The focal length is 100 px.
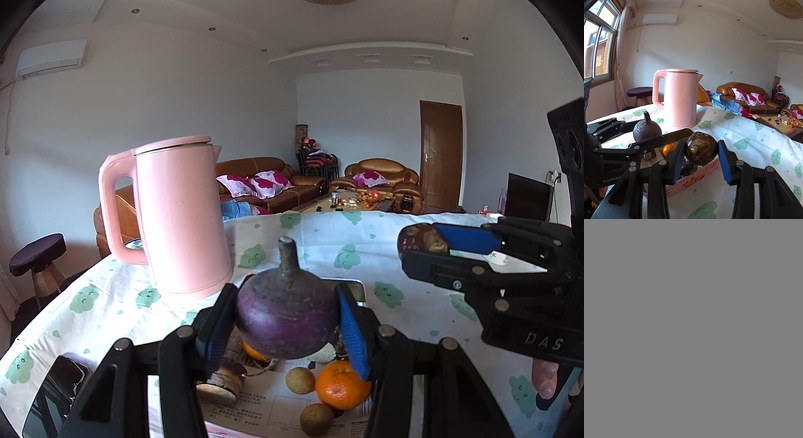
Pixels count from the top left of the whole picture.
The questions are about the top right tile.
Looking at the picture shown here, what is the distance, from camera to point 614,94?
171.5 cm

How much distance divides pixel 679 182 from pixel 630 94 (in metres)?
1.951

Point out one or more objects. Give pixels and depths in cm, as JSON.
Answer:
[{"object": "pink-walled tin", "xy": [697, 176], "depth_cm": 18.2}]

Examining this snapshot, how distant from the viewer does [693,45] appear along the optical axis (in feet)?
7.222

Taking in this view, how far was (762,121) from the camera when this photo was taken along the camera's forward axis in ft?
4.196

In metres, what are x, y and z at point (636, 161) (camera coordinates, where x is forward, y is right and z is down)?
(0.093, -0.066, 0.057)

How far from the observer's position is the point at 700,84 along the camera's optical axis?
8.554 feet

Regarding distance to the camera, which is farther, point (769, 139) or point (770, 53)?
point (770, 53)

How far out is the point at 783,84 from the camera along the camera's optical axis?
2956 millimetres

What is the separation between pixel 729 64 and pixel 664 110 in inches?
108.97

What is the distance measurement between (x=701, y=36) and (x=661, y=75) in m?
2.489

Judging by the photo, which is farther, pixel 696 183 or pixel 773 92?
pixel 773 92

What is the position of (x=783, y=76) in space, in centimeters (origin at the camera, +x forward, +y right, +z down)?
(289.8, 365.5, -145.8)

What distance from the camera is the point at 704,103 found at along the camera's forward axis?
1.301 metres

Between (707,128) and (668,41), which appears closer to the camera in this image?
(707,128)

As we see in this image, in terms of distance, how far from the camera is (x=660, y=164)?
0.233 feet

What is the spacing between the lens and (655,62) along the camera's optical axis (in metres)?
2.108

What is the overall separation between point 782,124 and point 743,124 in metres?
1.558
